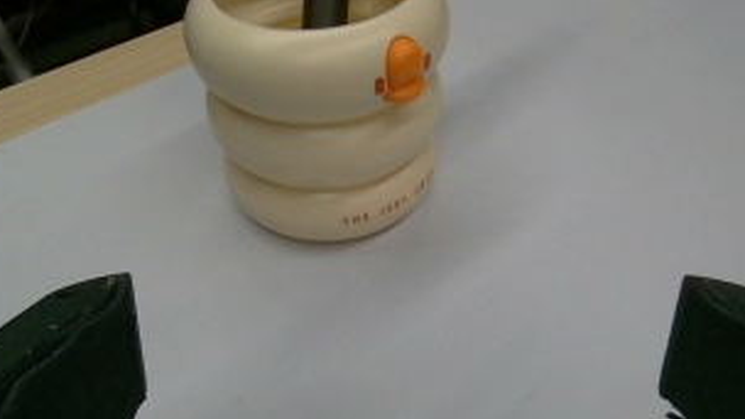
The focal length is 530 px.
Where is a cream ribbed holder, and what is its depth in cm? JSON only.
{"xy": [324, 96], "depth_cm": 18.4}
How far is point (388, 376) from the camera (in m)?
0.206
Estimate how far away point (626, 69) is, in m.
0.326
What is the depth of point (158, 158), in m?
0.292
